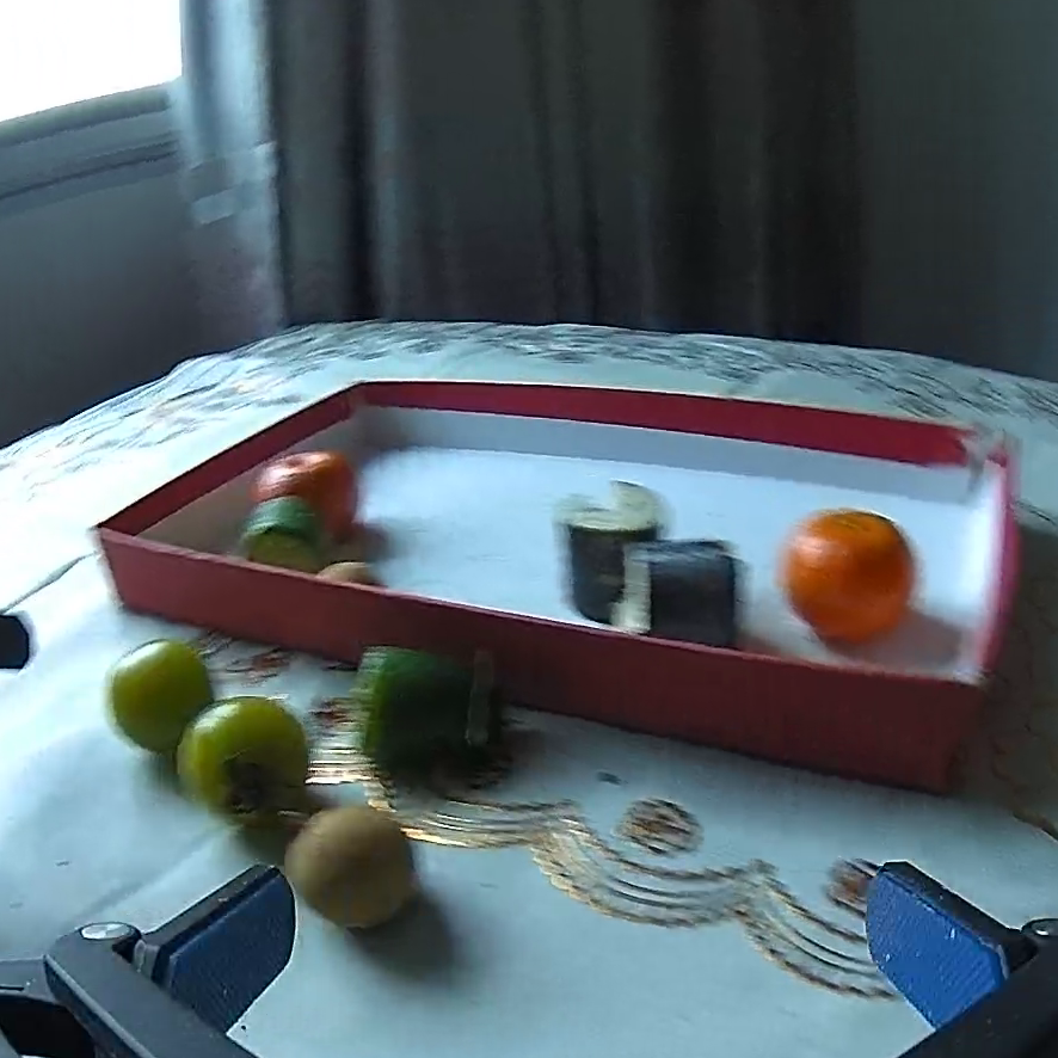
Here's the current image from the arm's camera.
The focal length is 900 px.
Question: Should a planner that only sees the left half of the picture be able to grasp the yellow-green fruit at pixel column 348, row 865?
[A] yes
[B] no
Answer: A

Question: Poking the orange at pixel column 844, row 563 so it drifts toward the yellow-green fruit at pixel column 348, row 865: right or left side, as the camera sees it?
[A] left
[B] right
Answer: B

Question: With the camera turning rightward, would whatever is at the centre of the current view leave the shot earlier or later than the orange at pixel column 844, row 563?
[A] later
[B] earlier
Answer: B

